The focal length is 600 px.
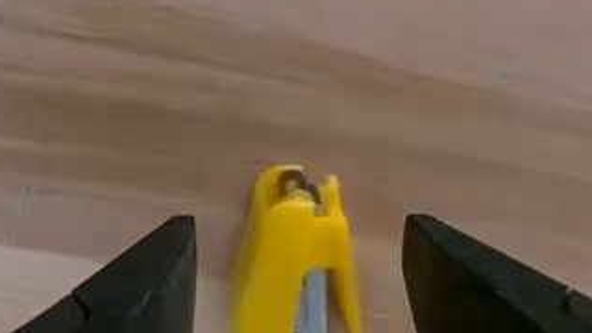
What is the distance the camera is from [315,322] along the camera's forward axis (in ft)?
0.370

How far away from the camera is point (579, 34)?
10.4cm

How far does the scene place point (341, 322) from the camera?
12.2cm

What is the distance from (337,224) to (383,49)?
0.103 ft

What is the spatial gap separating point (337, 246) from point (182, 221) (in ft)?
0.091

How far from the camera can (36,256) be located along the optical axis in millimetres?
114

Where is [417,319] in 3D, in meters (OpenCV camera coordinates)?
(0.020, 0.025, 0.103)

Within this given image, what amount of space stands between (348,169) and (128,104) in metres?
0.041

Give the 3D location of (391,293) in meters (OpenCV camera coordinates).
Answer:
(0.018, 0.025, 0.122)

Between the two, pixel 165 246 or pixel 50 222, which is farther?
pixel 50 222

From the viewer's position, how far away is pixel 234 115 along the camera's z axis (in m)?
0.105

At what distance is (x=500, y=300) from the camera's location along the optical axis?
0.076 meters

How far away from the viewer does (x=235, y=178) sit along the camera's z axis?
110mm

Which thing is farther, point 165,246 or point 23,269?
point 23,269

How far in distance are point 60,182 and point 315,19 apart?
55 mm

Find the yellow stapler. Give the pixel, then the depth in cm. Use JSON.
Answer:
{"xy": [295, 276], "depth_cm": 10.6}

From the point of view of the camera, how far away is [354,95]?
105mm
